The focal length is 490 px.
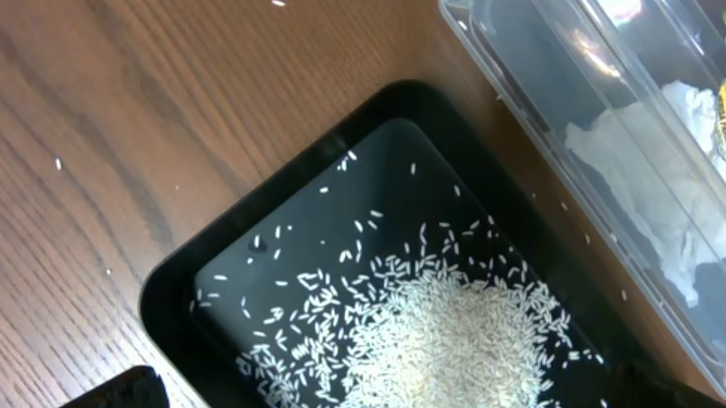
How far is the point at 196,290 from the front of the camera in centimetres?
26.9

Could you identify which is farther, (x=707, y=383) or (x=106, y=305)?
(x=707, y=383)

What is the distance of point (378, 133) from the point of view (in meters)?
0.284

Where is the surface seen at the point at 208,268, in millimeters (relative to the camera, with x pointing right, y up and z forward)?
(-85, -36, 271)

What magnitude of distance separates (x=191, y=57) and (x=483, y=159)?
0.174 metres

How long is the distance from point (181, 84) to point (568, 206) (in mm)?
240

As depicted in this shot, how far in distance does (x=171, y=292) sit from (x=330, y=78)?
149 mm

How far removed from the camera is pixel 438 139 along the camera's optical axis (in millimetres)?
282

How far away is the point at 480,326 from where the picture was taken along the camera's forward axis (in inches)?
11.08

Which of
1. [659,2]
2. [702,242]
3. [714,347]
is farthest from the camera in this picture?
[659,2]

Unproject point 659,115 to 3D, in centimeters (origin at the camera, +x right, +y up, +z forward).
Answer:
(12.5, 3.7, 19.9)

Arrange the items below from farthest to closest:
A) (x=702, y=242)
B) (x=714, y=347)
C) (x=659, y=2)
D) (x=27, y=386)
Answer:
(x=659, y=2), (x=714, y=347), (x=27, y=386), (x=702, y=242)

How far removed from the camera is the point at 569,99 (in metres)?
0.256

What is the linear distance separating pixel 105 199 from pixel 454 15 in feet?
0.745

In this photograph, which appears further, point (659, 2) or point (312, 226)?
point (659, 2)

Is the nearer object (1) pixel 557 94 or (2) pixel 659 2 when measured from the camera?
(1) pixel 557 94

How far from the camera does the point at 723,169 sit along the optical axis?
27.2 cm

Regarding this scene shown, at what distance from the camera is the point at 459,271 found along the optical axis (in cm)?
28.3

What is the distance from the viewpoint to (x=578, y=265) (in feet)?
0.939

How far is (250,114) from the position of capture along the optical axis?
0.924 ft

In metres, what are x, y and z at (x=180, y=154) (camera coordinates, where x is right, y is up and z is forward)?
(-0.102, 0.027, 0.276)

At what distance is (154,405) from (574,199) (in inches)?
10.53

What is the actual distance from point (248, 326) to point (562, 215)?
0.198 meters
